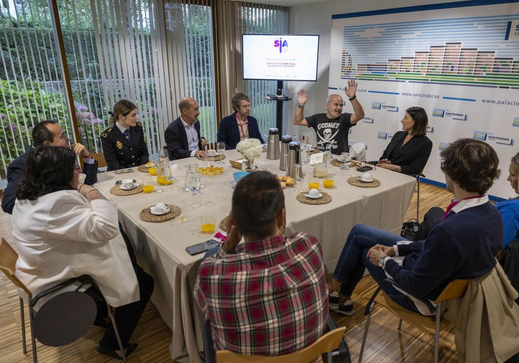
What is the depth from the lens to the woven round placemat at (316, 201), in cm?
231.2
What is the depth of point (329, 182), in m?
2.562
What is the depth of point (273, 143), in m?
3.318
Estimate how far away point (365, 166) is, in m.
3.154
